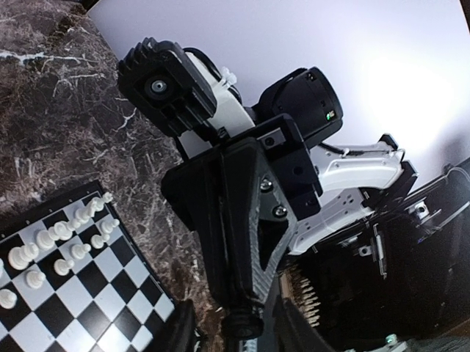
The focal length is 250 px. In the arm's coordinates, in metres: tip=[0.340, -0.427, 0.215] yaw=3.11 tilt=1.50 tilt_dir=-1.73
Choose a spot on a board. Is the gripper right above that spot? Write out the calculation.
Board: at (111, 303)
Where the gripper would land: (234, 310)
Offset right in the image ≈ 0.052 m, ignoring height (the point only appears left of the landing spot because of the viewpoint)
Offset up in the image ≈ 0.070 m
Image right, in the arm's axes = (cos(yaw), sin(yaw)) = (cos(3.11), sin(3.11)) = (-1.000, 0.032)
Image up, in the arm's axes = (-sin(yaw), cos(yaw)) = (-0.032, -1.000)
Move = offset right × image right + offset up × image up = 0.052 × (-1.000, 0.032) + 0.070 × (-0.032, -1.000) = (-0.054, -0.068) m
New position = tip + move = (0.340, -0.427) + (-0.054, -0.068) = (0.286, -0.495) m
Length of the move = √((-0.054)² + (-0.068)²) = 0.087 m
Lined up (within 0.02 m)? 0.087 ≥ 0.02, so no
